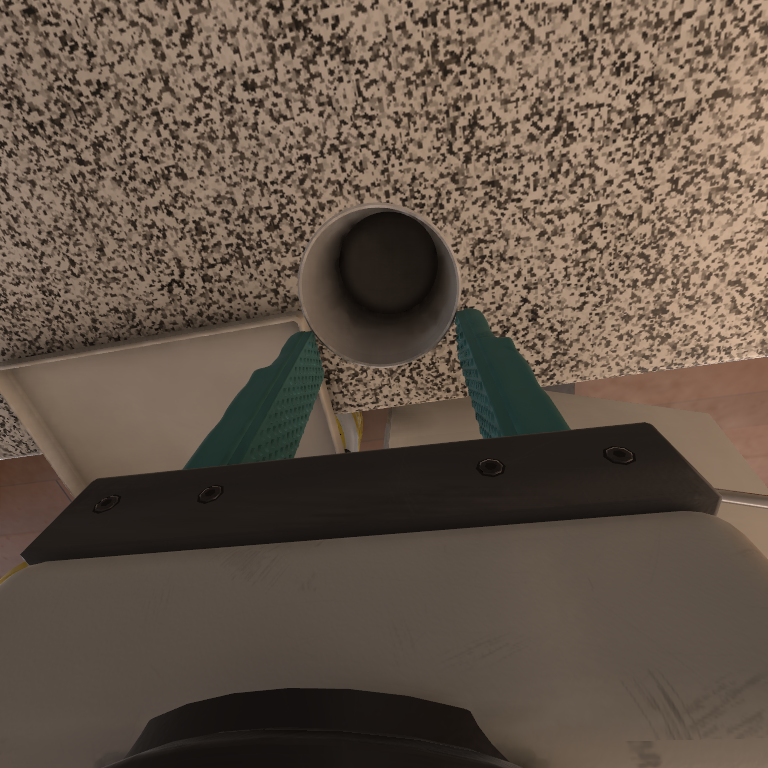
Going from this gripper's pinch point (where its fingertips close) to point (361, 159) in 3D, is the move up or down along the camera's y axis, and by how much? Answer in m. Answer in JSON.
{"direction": "up", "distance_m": 0.223}

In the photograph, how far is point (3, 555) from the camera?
1987mm

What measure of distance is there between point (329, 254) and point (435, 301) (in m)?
0.062

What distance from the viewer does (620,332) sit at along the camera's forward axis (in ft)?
1.651

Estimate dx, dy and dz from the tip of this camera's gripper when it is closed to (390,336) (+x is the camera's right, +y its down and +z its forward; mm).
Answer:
(2, -8, 34)

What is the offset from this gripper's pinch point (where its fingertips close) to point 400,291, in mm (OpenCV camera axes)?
(9, -40, 66)

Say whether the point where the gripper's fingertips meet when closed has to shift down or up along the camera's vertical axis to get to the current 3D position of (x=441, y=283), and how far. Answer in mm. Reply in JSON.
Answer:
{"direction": "up", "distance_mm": 37}

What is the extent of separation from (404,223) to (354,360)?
0.329 feet

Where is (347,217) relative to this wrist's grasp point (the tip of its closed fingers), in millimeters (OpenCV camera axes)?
(-17, -55, -9)

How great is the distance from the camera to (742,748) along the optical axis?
3.5 cm

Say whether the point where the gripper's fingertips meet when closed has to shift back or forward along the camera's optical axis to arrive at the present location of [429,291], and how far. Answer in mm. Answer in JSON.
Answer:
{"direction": "forward", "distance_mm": 65}

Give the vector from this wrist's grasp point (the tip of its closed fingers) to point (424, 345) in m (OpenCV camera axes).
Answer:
(0.017, 0.000, 0.001)

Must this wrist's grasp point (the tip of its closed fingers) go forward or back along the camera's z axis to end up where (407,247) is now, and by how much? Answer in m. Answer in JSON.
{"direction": "forward", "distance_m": 0.055}

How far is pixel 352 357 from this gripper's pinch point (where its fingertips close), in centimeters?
1.7

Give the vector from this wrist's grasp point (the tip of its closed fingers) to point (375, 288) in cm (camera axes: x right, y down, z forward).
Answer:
(-0.7, -4.2, 6.7)

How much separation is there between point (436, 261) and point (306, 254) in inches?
3.99

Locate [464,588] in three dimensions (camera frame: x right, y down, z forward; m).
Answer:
(0.010, 0.025, 0.049)

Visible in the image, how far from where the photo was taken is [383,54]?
0.388 metres

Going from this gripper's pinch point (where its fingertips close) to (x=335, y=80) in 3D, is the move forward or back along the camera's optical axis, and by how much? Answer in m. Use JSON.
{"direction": "forward", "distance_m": 0.215}

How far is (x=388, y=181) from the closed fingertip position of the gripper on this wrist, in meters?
0.325
